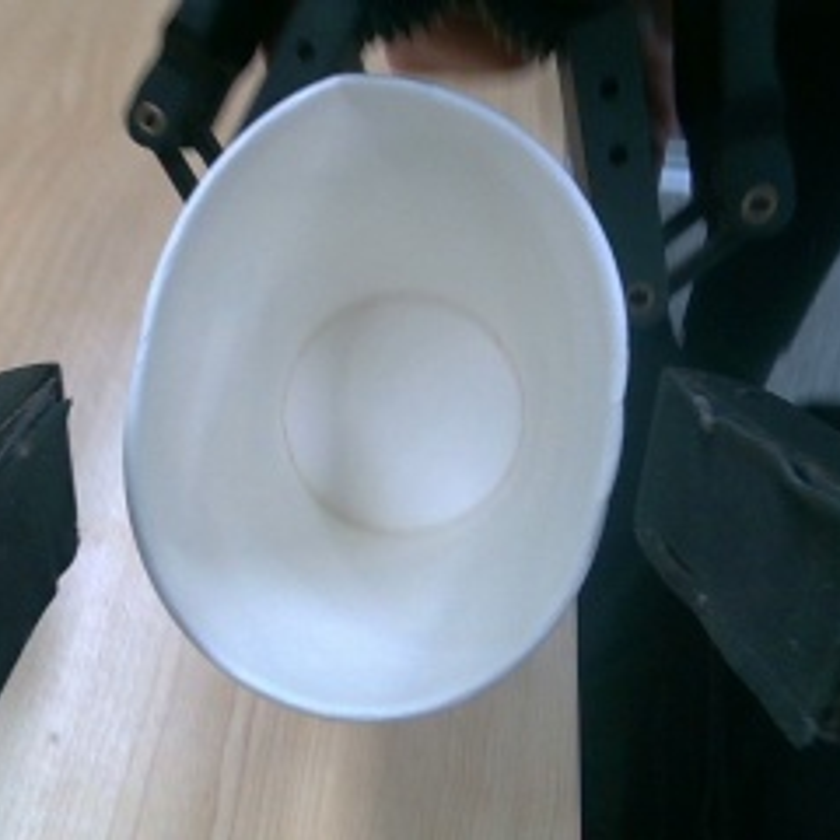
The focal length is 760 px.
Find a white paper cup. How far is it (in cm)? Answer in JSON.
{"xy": [379, 379], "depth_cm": 12.9}
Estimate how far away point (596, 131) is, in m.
0.12
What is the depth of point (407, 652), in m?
0.11
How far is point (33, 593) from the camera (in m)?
0.09
